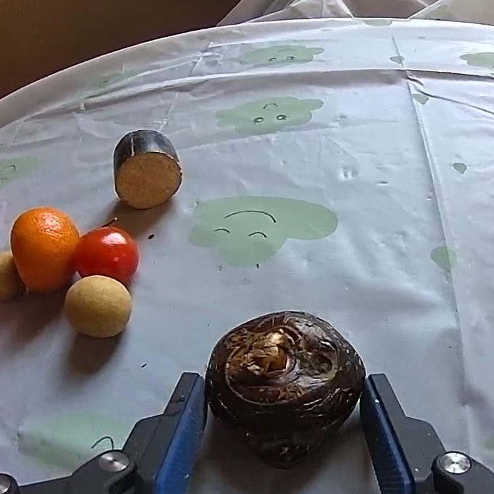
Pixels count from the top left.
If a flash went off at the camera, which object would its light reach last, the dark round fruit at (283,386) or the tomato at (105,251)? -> The tomato
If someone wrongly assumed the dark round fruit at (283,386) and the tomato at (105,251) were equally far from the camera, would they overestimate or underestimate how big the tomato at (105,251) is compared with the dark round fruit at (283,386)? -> Underestimate
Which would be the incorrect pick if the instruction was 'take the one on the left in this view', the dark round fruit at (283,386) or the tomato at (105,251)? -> The dark round fruit
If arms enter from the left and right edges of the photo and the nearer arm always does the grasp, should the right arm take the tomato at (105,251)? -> No
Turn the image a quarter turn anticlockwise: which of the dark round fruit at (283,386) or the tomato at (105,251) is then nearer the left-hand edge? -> The tomato
